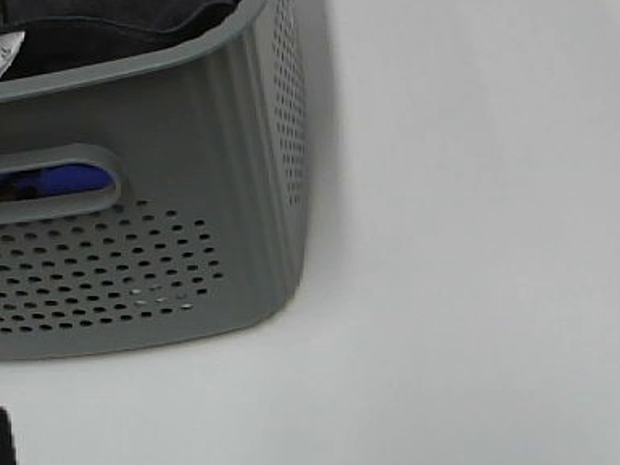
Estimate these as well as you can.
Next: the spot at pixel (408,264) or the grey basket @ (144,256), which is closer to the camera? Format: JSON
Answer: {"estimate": "grey basket @ (144,256)"}
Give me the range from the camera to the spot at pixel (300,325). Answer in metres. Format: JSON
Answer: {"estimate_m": 0.439}
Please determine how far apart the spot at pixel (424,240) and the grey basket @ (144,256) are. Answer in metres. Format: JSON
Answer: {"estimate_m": 0.173}
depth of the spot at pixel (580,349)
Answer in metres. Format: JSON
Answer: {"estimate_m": 0.407}
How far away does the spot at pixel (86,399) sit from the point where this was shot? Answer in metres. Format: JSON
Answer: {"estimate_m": 0.425}
